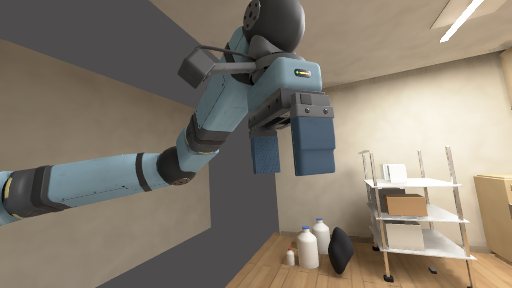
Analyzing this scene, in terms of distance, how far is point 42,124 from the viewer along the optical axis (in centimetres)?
223.6

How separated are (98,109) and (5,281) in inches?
82.40

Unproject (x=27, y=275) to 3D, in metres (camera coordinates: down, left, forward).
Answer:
(1.401, 2.434, 2.010)

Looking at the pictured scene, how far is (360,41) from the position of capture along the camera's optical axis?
7.934ft

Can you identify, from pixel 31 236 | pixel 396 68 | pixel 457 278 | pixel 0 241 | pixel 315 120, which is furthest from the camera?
pixel 396 68

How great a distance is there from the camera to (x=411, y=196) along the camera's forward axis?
2270 millimetres

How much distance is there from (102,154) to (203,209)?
2544mm

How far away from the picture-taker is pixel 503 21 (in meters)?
2.223

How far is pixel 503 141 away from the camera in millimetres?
2776

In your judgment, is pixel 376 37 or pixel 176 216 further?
pixel 176 216

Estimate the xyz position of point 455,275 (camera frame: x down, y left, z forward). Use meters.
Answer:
(1.585, -2.405, 2.275)

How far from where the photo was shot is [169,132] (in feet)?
12.897

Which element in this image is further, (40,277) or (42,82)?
(42,82)

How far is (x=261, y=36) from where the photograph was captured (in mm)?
213

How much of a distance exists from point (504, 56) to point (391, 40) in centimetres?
193.2

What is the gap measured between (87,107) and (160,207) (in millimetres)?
2011

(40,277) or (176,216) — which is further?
(176,216)

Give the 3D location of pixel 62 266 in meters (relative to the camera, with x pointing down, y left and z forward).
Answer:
(1.467, 2.318, 2.261)

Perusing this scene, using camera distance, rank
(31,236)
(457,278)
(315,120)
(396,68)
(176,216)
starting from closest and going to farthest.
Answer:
(315,120) → (31,236) → (457,278) → (396,68) → (176,216)

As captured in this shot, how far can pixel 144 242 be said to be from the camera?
10.498 feet

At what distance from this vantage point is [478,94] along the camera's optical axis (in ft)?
9.597

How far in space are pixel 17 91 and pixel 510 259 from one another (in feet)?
20.312

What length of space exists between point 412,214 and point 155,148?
4.066m
